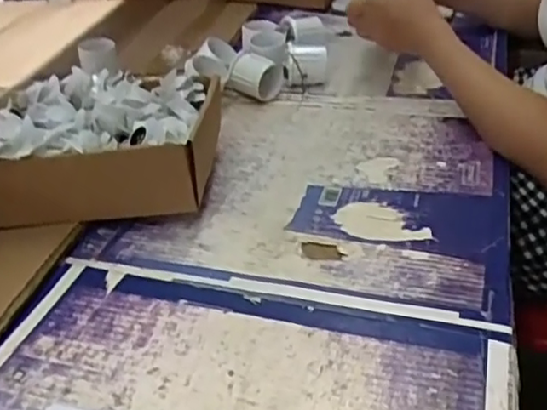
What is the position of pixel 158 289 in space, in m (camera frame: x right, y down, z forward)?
(-0.093, 0.068, 0.506)

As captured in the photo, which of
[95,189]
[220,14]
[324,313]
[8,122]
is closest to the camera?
[324,313]

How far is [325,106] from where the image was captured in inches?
30.81

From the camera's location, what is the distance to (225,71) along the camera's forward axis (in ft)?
2.573

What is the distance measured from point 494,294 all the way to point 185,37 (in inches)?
36.64

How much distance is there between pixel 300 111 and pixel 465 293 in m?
0.357

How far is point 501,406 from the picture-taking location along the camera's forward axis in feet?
1.298

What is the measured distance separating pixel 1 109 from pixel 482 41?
70.4 cm

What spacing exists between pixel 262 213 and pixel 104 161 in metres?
0.153

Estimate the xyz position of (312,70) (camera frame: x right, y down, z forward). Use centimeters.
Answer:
(5.1, -17.7, 80.8)

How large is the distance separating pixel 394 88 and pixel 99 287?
1.603ft

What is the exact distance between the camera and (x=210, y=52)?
79.5 centimetres

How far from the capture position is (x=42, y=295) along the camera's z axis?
50.9cm

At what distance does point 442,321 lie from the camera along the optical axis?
1.505 feet

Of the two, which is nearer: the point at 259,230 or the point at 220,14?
the point at 259,230

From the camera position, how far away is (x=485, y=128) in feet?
2.233

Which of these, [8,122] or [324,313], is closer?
[324,313]

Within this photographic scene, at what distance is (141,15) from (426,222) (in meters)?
0.887

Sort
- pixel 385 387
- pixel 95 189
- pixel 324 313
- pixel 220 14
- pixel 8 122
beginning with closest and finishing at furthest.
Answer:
pixel 385 387 < pixel 324 313 < pixel 95 189 < pixel 8 122 < pixel 220 14

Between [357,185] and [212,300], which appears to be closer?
[212,300]

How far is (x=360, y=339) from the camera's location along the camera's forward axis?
447 millimetres

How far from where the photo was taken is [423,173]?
63.0 centimetres

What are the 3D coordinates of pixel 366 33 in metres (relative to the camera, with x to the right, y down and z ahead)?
(0.123, -0.226, 0.812)
